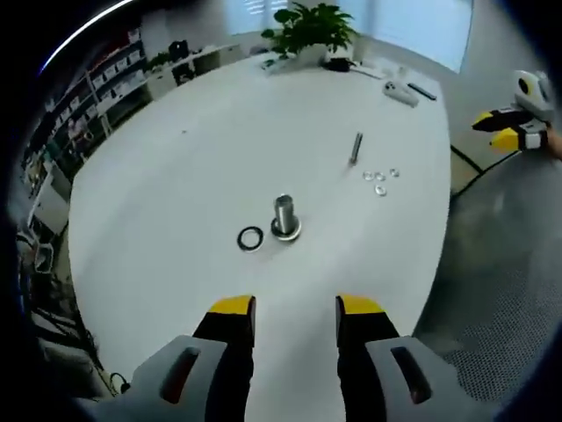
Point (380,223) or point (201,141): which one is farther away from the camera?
point (201,141)
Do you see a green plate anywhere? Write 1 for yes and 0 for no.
0
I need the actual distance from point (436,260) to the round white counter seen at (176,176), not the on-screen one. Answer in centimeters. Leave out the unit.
46.1
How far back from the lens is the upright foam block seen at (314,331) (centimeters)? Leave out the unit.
not in view
